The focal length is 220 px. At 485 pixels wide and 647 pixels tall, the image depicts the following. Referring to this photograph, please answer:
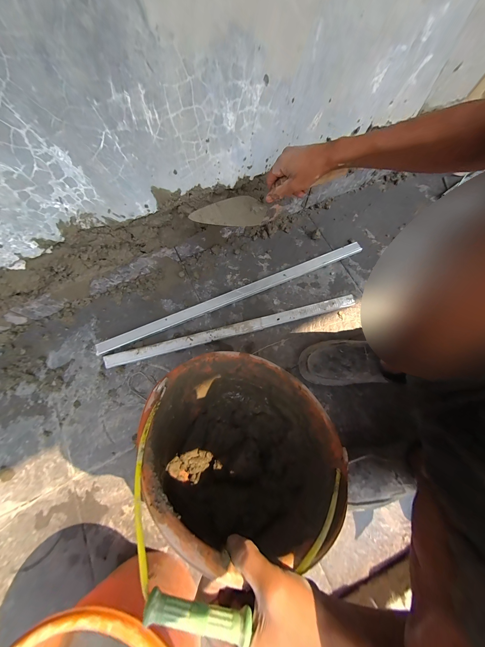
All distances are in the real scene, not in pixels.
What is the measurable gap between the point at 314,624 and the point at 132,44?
0.575 metres

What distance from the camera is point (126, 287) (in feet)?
1.900

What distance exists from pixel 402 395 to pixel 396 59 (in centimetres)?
65.1

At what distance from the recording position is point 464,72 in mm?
476

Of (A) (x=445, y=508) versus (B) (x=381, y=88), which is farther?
(B) (x=381, y=88)

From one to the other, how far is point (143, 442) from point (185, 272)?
0.455m

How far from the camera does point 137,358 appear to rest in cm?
52.0

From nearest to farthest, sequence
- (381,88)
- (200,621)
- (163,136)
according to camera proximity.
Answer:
(200,621), (163,136), (381,88)

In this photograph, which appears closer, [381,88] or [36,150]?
[36,150]

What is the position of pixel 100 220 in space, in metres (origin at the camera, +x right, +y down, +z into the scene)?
(-0.266, -0.192, 0.404)

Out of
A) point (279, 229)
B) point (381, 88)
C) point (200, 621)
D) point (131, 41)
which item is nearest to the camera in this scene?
point (200, 621)

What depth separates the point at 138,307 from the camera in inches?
22.53

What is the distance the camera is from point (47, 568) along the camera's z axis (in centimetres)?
40.4

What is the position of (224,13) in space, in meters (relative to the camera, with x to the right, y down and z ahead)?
(-0.022, -0.369, 0.258)

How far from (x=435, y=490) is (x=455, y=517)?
5.1 cm

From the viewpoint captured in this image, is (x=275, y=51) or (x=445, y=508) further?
(x=275, y=51)

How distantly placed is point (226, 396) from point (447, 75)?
2.727ft

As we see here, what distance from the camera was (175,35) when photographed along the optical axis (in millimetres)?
255

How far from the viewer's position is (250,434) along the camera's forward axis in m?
0.422

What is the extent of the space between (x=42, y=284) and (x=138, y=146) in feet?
1.187

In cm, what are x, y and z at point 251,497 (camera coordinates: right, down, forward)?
(1.4, 28.0, 34.8)

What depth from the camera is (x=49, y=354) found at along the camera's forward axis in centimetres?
53.0

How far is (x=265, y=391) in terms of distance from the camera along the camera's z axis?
0.431 metres
